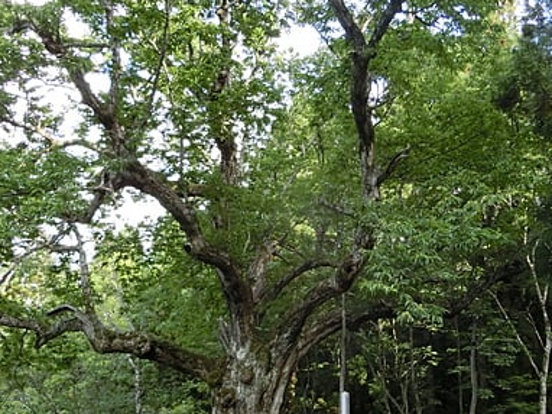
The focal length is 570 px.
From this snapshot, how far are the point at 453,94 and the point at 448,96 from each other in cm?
10

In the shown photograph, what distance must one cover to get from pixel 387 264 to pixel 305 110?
6476 millimetres

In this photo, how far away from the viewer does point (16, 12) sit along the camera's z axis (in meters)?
10.9

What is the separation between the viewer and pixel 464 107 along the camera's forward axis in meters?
11.9

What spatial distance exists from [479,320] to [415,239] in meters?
9.75

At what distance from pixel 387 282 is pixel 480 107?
4.64m

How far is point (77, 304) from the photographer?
44.8 ft

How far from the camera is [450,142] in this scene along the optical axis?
39.7 feet

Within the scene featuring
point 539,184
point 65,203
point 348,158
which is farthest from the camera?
point 348,158

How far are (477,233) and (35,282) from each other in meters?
12.1

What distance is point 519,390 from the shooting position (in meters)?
17.7

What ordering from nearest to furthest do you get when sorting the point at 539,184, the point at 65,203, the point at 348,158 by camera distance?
the point at 65,203
the point at 539,184
the point at 348,158

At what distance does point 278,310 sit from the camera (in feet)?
52.0

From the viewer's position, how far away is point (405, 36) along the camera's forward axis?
1066cm

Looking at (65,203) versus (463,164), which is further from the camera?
(463,164)

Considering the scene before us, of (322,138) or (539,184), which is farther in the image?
(322,138)

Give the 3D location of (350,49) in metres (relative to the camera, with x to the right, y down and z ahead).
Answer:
(1.31, -2.74, 10.06)

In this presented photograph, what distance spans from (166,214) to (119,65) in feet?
13.4

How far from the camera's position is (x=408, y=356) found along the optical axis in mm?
18004

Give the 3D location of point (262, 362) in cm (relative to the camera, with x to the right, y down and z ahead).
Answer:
(-27, 318, 1177)

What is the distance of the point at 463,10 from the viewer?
9.72 metres

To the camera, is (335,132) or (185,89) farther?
(335,132)

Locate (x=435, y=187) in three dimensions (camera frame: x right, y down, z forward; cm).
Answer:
(319, -39, 1125)
